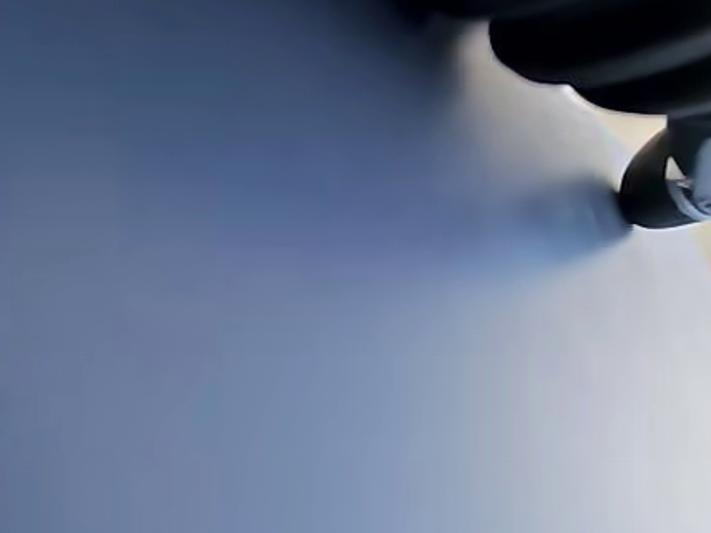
less depth (the spot at pixel (396, 34) vs the spot at pixel (681, 196)): The spot at pixel (396, 34)
the spot at pixel (525, 110) / the spot at pixel (436, 263) distance: 4.6 centimetres
the spot at pixel (627, 72) distance to camera: 6.1 centimetres
which farther the spot at pixel (436, 263) vs the spot at pixel (525, 110): The spot at pixel (525, 110)
